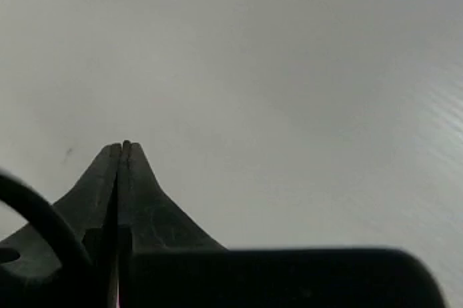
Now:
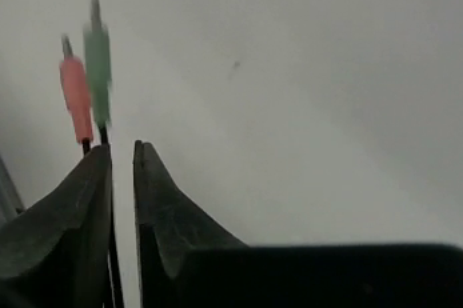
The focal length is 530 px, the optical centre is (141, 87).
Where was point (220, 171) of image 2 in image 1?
hidden
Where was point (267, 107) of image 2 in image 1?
hidden
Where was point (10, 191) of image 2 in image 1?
out of view
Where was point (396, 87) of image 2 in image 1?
[198, 173]
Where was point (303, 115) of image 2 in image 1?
hidden
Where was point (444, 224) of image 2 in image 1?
hidden
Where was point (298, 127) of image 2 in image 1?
hidden
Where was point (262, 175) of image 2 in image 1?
hidden
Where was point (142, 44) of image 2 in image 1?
out of view
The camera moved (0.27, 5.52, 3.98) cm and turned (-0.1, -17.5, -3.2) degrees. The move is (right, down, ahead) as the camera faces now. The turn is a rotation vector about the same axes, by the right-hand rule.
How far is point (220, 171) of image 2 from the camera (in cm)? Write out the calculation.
Match in image 1: hidden, so can't triangulate
Estimated depth: about 29.8 cm
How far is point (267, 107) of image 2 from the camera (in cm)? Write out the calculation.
Match in image 1: hidden, so can't triangulate
Estimated depth: about 28.9 cm
